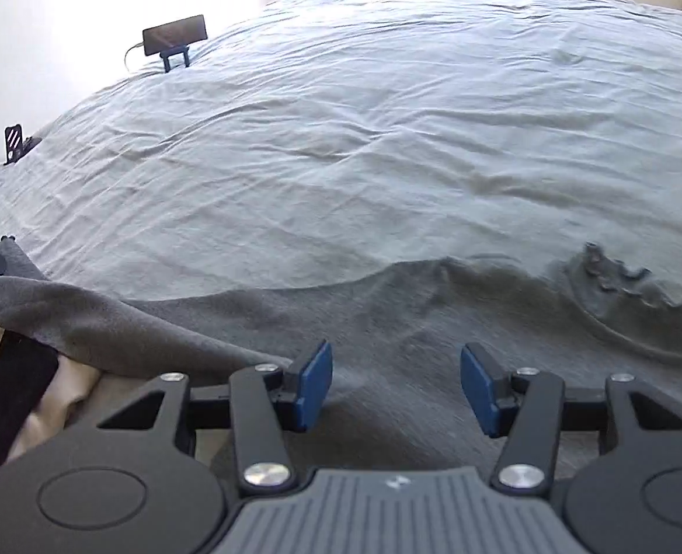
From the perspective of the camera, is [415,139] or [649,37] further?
[649,37]

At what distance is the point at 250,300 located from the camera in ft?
1.00

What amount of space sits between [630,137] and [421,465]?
15.32 inches

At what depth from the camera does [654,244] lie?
259 millimetres

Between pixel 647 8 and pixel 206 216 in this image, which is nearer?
pixel 206 216

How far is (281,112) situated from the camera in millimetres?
540

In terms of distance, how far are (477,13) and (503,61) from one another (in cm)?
37.1

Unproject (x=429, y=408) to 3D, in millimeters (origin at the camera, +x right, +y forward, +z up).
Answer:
(45, 216, -69)

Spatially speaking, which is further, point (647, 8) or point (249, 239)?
point (647, 8)

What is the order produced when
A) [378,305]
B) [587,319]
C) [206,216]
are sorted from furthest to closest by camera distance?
[206,216] → [378,305] → [587,319]

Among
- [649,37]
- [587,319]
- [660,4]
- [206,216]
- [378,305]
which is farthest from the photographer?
[660,4]

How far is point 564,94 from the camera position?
0.45 metres

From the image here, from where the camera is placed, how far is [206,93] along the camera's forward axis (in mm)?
689

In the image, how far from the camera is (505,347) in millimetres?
233

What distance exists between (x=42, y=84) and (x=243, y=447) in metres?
1.92

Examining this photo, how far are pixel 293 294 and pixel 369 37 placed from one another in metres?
0.66

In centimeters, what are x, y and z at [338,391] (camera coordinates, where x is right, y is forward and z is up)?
(-0.2, 23.4, -6.3)

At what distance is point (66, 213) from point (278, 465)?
55.1 centimetres

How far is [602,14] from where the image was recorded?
2.424ft

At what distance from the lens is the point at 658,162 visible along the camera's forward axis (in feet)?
1.07

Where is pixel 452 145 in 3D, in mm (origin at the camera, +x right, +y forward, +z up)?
(107, 401, 128)

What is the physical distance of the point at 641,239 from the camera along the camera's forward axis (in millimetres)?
266

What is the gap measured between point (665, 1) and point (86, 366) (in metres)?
2.48
